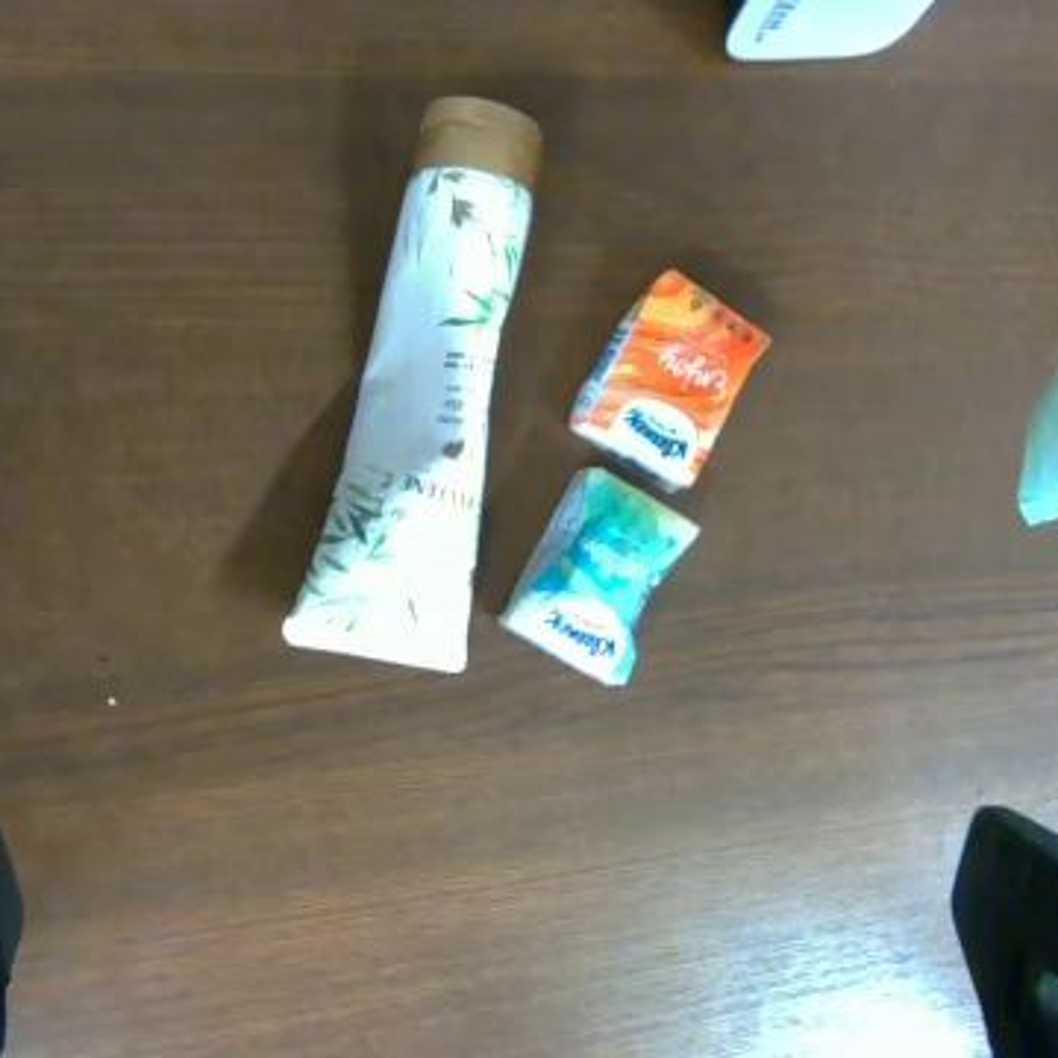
Prompt: How much is the width of the packet at [612, 545] (metres)? Answer in JSON.
Response: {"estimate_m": 0.048}

Prompt: What's the span of the packet at [612, 545] along its longest direction (metres)? Answer in JSON.
Response: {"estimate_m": 0.073}

